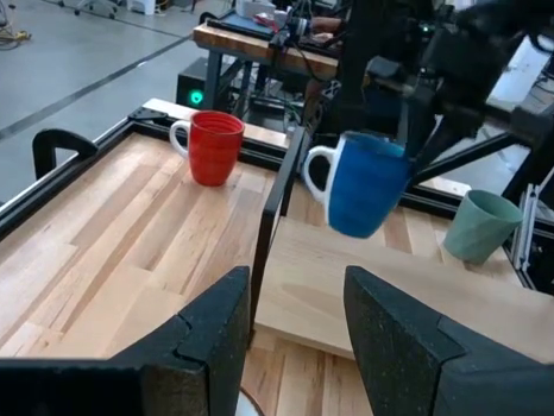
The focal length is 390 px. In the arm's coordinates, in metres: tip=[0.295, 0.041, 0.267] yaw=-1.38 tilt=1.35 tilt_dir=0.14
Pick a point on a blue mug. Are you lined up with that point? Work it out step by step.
Blue mug: pixel (369, 171)
Spot straight below the gripper: below the picture
Error right in the picture ≈ 0.114 m
Error up in the picture ≈ 0.280 m
Picture right, in the arm's axes = (cos(yaw), sin(yaw)) = (cos(-1.38), sin(-1.38)) = (0.190, -0.982)
Picture up, in the arm's axes = (-sin(yaw), cos(yaw)) = (0.982, 0.190)
Move = error right · picture right + error up · picture up = 0.114 · (0.190, -0.982) + 0.280 · (0.982, 0.190) = (0.297, -0.059) m
New position = tip + move = (0.295, 0.041) + (0.297, -0.059) = (0.592, -0.018) m
Length of the move = √(0.297² + (-0.059)²) = 0.303 m
Lined up (within 0.02 m)? 0.303 ≥ 0.02, so no
